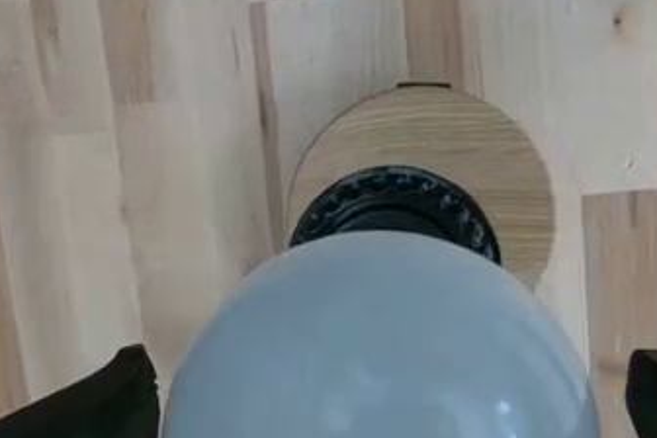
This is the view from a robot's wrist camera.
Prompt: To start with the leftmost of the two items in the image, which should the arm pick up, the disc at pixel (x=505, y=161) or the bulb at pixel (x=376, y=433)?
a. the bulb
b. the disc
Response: a

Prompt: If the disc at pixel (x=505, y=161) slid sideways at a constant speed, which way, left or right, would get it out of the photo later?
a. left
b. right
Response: a

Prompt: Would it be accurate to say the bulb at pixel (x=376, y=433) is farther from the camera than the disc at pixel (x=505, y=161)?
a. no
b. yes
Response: a

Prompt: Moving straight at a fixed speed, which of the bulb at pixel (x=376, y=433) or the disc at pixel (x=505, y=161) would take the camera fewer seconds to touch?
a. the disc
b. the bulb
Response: b

